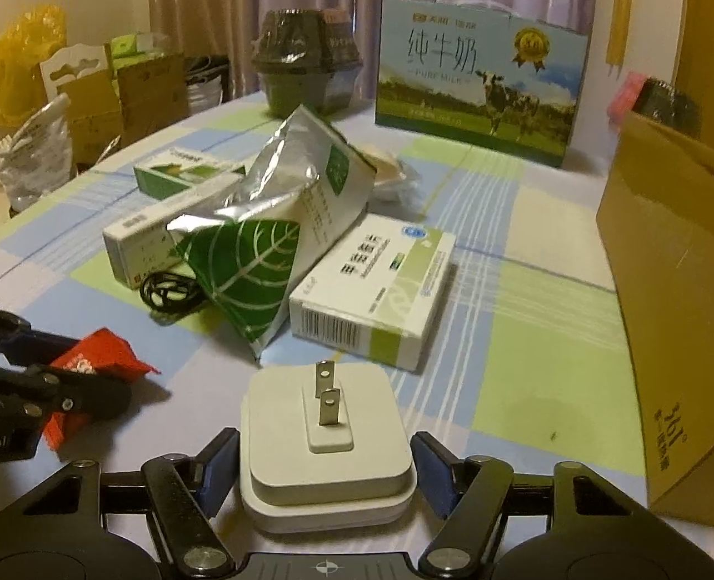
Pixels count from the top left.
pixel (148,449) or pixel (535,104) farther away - Pixel (535,104).
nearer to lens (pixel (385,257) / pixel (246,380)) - Pixel (246,380).
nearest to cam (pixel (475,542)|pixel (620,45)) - Pixel (475,542).
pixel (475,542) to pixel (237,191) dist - 9.3 inches.
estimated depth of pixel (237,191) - 9.8 inches.
